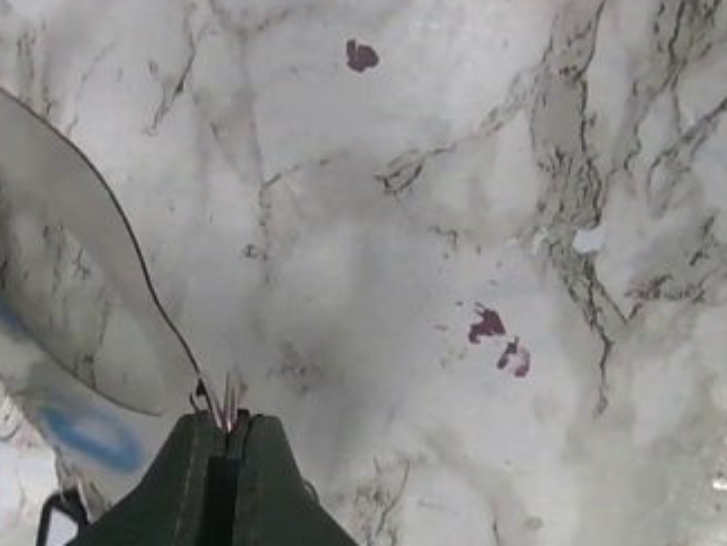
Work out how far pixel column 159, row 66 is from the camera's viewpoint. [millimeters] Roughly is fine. It's roughly 250 millimetres from the lens.
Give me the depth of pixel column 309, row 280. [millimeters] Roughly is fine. I'd say 245 millimetres.
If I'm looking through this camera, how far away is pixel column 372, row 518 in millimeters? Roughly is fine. Roughly 244 millimetres from the viewpoint.
